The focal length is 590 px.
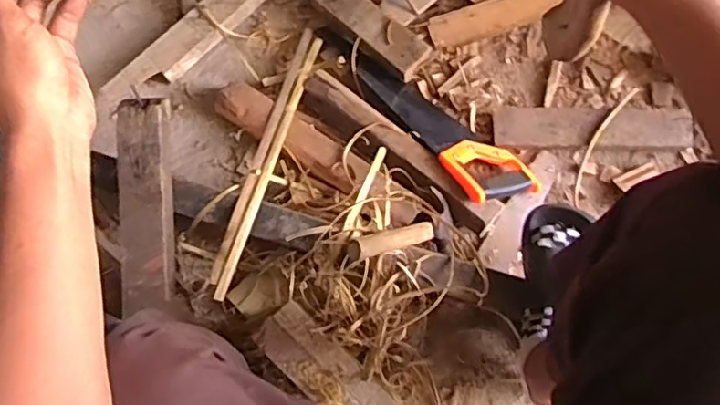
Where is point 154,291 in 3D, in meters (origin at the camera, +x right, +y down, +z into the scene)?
(-0.292, 0.126, 0.838)

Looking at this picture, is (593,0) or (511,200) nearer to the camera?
(593,0)

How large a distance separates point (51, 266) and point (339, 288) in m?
0.51

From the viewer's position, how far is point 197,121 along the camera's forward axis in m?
0.97

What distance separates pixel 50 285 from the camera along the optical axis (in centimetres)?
34.9

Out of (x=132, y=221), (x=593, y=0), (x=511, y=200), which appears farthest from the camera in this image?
(x=511, y=200)

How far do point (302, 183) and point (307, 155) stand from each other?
0.04 m

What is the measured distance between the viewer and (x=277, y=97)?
965mm

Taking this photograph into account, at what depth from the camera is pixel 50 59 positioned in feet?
1.26

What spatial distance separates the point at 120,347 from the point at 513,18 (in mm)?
847

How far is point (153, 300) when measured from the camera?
0.84 m

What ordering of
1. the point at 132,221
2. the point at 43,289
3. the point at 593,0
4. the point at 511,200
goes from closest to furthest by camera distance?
the point at 43,289, the point at 593,0, the point at 132,221, the point at 511,200

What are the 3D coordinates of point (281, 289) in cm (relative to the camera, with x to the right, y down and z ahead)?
(-11.6, 12.9, 87.2)

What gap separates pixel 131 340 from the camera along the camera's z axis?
392 mm

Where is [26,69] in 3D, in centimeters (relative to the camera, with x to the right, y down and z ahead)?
(-21.0, -8.3, 37.2)

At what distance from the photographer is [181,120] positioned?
0.97 m

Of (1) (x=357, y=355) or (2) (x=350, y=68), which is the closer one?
(1) (x=357, y=355)

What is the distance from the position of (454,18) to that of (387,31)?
0.13 metres

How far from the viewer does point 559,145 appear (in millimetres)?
944

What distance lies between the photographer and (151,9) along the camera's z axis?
1048 mm

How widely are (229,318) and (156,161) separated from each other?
0.26 meters

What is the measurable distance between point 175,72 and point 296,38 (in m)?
0.21
